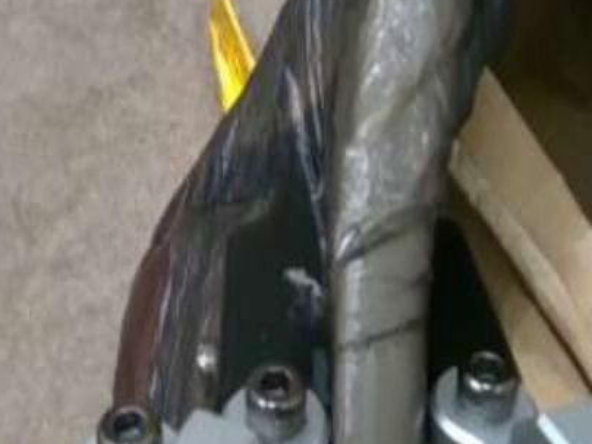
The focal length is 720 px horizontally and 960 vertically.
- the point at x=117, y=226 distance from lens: 51.5 centimeters.
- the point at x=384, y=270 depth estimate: 9.6 centimeters.
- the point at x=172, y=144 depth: 55.9 centimeters.
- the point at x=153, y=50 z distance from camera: 61.4 centimeters.
